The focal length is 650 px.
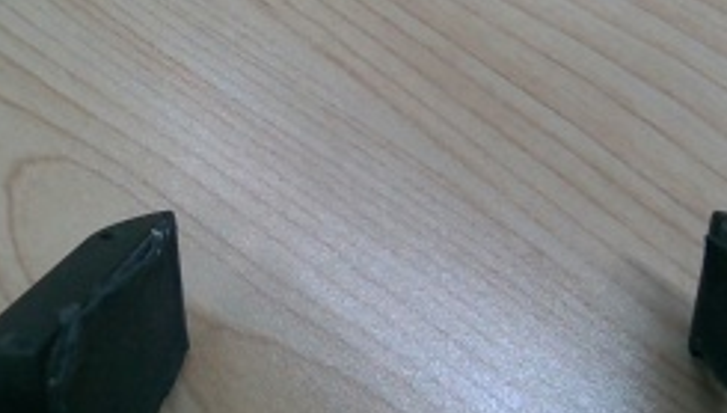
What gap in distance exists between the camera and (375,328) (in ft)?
0.341

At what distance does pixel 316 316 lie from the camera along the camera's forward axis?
0.105m

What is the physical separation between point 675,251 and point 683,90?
0.118ft

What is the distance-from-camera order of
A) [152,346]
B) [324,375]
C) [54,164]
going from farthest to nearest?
1. [54,164]
2. [324,375]
3. [152,346]

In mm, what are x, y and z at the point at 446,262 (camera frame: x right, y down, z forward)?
(14, 10, 109)

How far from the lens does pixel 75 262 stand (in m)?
0.075

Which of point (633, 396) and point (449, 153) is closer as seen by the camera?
point (633, 396)

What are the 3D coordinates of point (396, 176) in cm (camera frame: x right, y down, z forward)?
(0.6, -0.5, 11.7)

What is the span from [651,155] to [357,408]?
7.0 centimetres

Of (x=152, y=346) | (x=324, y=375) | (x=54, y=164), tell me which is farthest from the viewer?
(x=54, y=164)

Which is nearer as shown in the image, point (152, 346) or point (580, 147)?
point (152, 346)

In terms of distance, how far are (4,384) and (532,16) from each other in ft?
0.382

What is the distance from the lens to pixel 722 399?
0.096 metres

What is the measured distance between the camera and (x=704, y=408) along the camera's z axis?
96 millimetres

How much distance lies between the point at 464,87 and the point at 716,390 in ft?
0.226

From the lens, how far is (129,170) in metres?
0.120

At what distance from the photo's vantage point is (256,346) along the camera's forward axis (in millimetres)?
103

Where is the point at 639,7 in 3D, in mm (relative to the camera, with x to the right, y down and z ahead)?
(59, -42, 136)

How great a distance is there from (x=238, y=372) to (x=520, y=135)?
2.59 inches

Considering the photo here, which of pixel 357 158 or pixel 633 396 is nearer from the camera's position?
pixel 633 396

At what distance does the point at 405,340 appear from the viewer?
4.04 inches

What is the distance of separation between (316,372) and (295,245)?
0.074ft

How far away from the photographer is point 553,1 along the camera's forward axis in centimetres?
13.7
